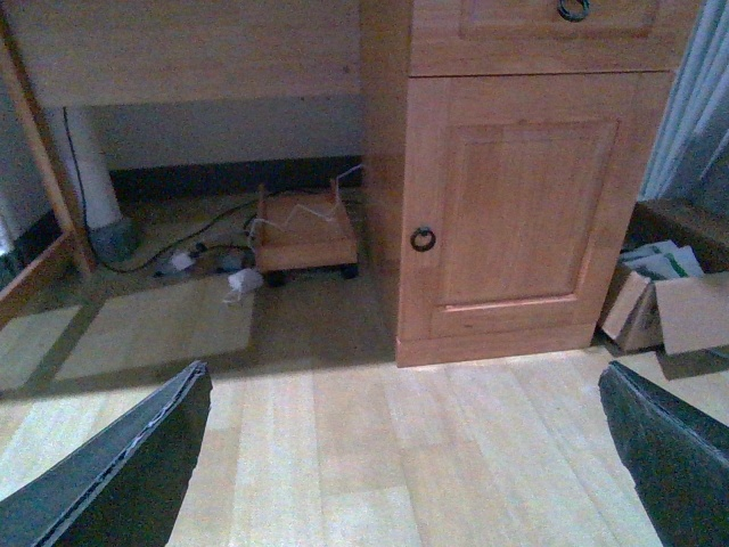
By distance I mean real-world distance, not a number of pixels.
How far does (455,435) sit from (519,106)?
530 millimetres

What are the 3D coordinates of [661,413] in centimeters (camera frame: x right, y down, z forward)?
(5.4, 2.4, 8.1)

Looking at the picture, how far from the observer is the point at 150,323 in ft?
3.394

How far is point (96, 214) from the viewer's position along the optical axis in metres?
1.265

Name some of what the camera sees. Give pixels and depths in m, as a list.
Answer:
- cupboard door (524,206): 0.761 m

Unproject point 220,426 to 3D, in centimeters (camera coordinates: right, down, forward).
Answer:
(-24.8, 25.4, 77.6)

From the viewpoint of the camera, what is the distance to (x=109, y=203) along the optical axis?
1.283 m

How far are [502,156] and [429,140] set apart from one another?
0.401 feet

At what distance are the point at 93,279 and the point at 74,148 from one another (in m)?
0.345

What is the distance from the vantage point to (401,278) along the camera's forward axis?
796mm

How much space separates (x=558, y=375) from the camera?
0.868m

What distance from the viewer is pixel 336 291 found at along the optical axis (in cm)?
112.3

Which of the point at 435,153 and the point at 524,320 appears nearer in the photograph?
the point at 435,153

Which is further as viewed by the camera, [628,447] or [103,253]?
[103,253]

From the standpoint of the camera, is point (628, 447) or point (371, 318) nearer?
point (628, 447)

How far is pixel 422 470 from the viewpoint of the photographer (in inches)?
27.61

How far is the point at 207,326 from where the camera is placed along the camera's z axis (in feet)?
3.332

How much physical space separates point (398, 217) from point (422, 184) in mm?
86
